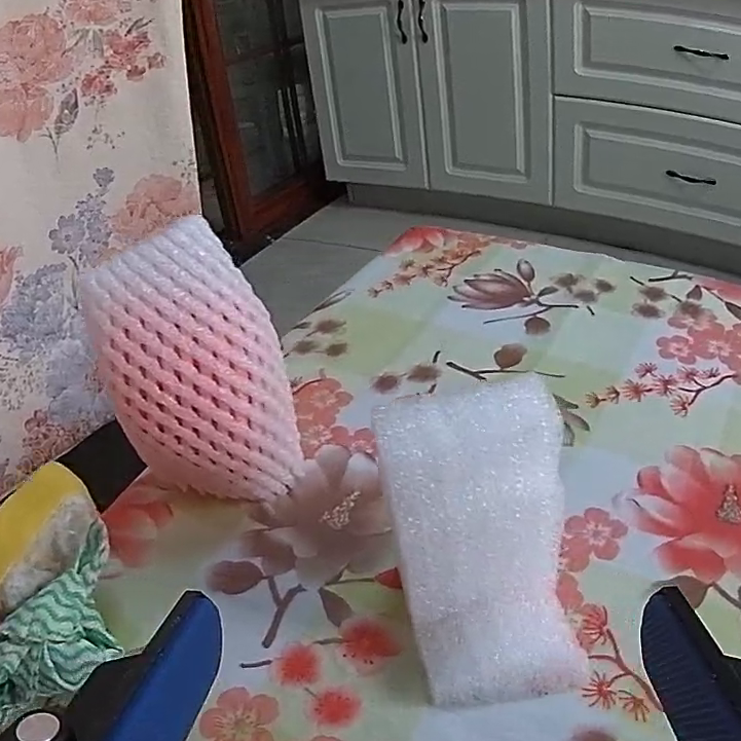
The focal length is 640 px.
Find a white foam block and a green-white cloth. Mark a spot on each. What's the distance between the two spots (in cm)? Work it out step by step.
White foam block: at (470, 466), depth: about 17.7 cm
Green-white cloth: at (53, 641), depth: about 19.1 cm
Offset across the image: about 16.1 cm
Depth offset = 19.1 - 17.7 = 1.4 cm
Distance = sqrt(offset across the image^2 + depth offset^2) = sqrt(16.1^2 + 1.4^2) = 16.2 cm
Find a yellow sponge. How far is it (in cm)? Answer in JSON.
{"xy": [30, 540], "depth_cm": 20.6}
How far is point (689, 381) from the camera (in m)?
0.30
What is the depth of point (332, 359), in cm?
34.2
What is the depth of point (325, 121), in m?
1.77
